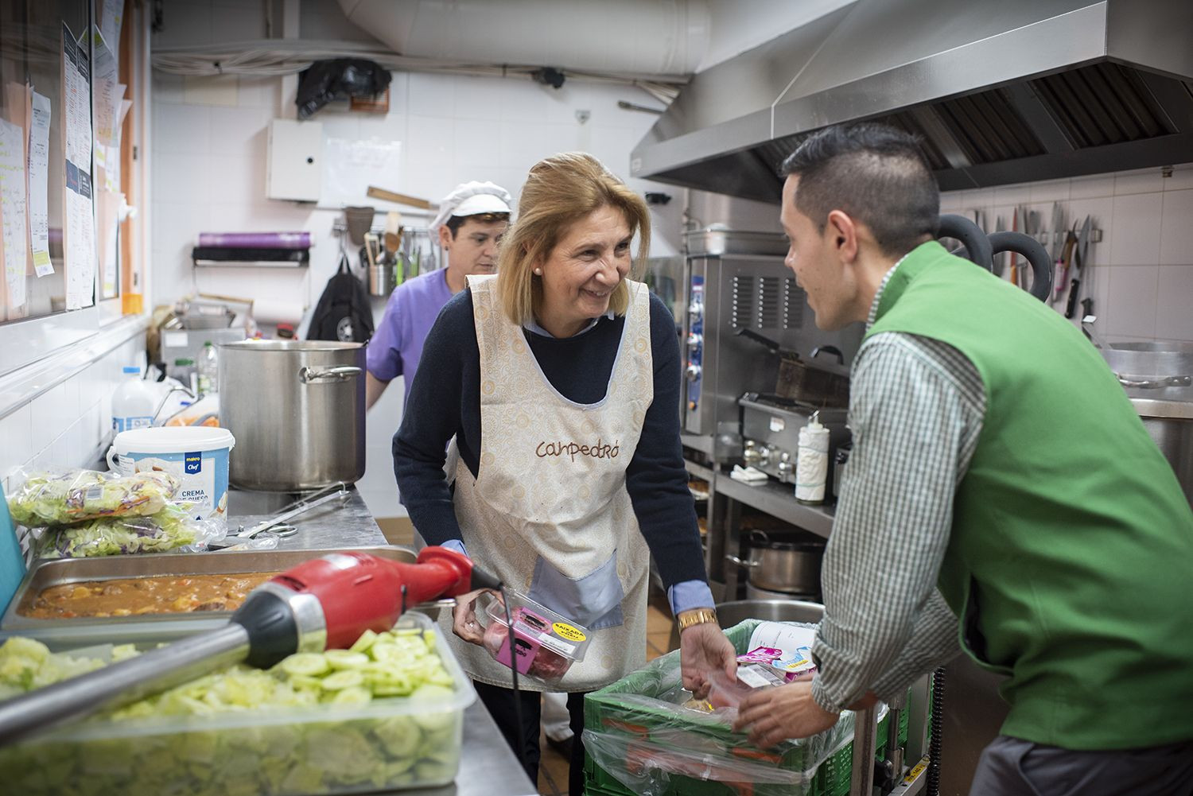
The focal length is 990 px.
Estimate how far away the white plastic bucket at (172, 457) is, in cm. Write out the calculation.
Opposite edges: (107, 458), (229, 458)
Actual size across the line of sight ≈ 22.6 cm
Size in the image = 229 - 107 = 122 px
Distance = focal length * actual size / size in the image = 990 * 22.6 / 122 = 183.4 cm
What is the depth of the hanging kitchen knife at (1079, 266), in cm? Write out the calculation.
Opposite edges: (1088, 215), (1069, 319)
Actual size across the line of sight ≈ 38.3 cm
Size in the image = sqrt((1088 - 1069)^2 + (319 - 215)^2) = 106 px
Distance = focal length * actual size / size in the image = 990 * 38.3 / 106 = 357.7 cm
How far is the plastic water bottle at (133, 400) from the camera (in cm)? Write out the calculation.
Opposite edges: (132, 366), (132, 429)
Actual size across the line of sight ≈ 17.2 cm
Size in the image = 429 - 366 = 63 px
Distance = focal length * actual size / size in the image = 990 * 17.2 / 63 = 270.3 cm
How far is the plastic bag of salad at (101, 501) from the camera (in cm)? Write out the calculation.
Opposite edges: (7, 502), (176, 488)
Actual size across the line of sight ≈ 27.1 cm
Size in the image = sqrt((176 - 7)^2 + (502 - 488)^2) = 170 px
Distance = focal length * actual size / size in the image = 990 * 27.1 / 170 = 157.8 cm
